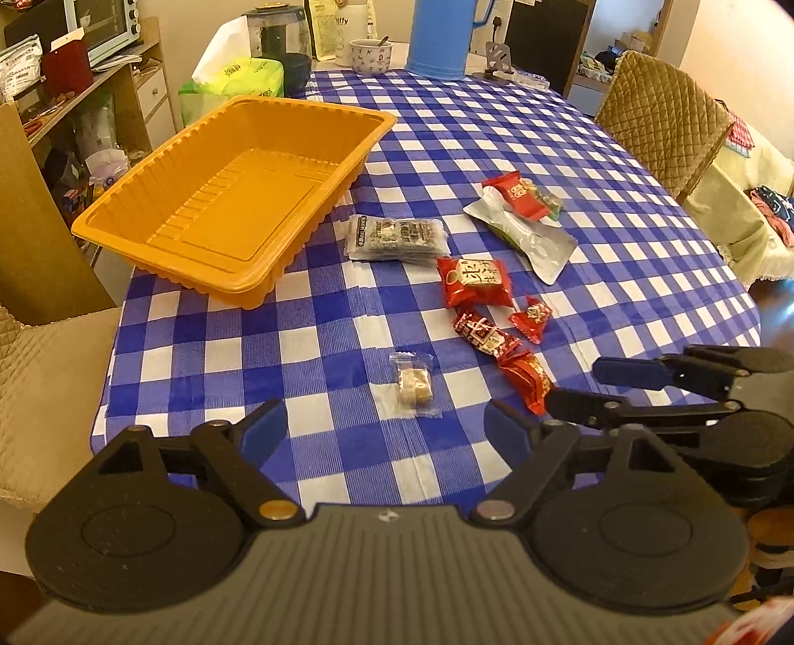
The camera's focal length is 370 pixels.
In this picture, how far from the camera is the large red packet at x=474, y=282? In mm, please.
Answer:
About 269 mm
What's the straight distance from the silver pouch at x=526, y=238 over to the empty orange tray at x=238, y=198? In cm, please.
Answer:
About 29 cm
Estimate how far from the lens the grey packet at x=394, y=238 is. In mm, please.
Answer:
About 300 mm
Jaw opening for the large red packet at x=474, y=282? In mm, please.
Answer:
About 36 mm
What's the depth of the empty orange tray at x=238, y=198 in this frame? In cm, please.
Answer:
About 35 cm
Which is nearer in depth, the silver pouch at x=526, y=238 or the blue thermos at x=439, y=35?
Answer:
The silver pouch
